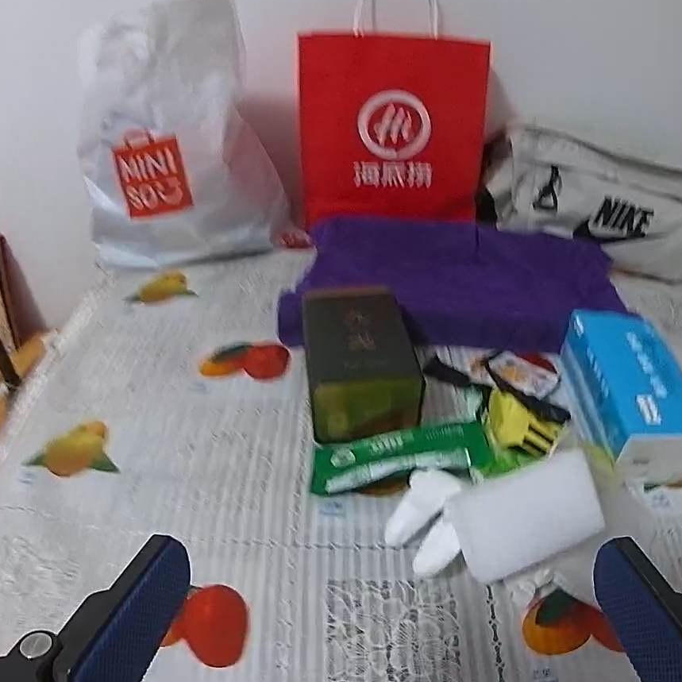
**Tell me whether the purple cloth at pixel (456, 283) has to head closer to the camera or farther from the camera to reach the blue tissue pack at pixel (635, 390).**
Closer.

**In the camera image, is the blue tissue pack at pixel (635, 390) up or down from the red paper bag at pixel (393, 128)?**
Down.

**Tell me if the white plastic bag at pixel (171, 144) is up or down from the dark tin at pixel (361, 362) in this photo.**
Up.

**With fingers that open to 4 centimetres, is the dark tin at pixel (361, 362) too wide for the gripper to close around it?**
Yes.

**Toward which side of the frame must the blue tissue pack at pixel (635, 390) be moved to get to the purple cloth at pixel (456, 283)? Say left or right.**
Left.

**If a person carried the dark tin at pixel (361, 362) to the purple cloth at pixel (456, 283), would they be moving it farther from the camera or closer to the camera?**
Farther.

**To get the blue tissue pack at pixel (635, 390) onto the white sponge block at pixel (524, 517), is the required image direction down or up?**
Down.

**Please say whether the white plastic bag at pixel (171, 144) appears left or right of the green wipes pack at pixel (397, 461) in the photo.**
Left.

